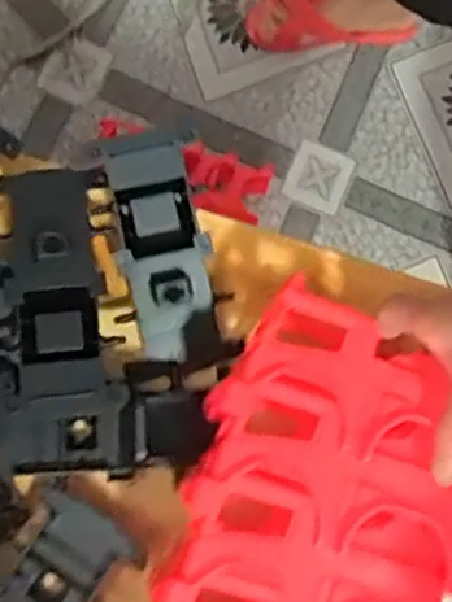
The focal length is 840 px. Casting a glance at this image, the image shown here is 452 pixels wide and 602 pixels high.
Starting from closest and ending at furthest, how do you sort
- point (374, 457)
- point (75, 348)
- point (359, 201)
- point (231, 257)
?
point (374, 457), point (75, 348), point (231, 257), point (359, 201)

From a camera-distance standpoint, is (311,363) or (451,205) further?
(451,205)

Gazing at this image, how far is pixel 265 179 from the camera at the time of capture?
1.071 metres

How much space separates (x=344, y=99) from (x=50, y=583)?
2.717ft

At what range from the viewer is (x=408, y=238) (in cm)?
111.1

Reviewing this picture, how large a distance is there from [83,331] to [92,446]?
7.2 cm

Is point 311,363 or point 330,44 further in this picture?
point 330,44

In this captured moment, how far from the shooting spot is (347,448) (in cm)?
44.6

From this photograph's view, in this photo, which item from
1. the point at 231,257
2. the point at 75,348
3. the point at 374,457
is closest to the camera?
the point at 374,457

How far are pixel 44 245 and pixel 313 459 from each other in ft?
0.633

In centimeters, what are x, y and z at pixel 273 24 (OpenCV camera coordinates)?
(6.6, -38.7, 115.7)

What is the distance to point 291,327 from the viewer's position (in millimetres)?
458

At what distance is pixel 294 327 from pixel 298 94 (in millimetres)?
747

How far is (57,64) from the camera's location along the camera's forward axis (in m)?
1.111

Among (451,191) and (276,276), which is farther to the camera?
(451,191)

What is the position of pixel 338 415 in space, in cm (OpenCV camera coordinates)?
(5.9, 6.0, 45.1)

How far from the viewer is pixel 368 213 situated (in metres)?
1.114

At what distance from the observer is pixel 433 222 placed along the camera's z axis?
1119 mm

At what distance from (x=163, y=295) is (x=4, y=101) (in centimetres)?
70.4

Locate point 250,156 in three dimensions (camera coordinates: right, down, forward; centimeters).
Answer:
(3.2, -19.3, 111.1)

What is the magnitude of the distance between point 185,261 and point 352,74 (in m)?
0.735

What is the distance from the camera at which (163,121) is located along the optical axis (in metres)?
1.099

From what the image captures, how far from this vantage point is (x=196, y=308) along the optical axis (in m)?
0.515
